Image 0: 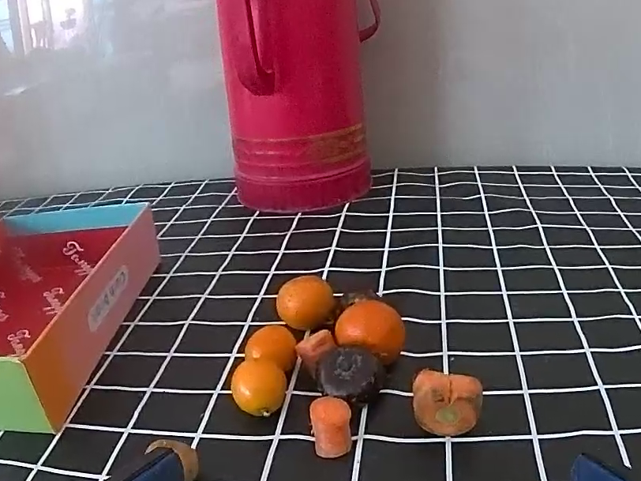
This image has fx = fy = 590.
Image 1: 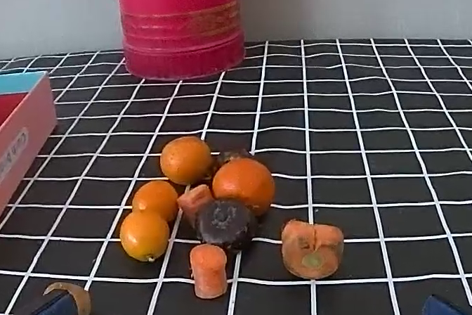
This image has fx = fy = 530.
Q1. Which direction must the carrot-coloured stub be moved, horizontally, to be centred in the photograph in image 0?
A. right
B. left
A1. B.

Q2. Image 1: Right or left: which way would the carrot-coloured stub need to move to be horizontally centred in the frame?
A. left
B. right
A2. A.

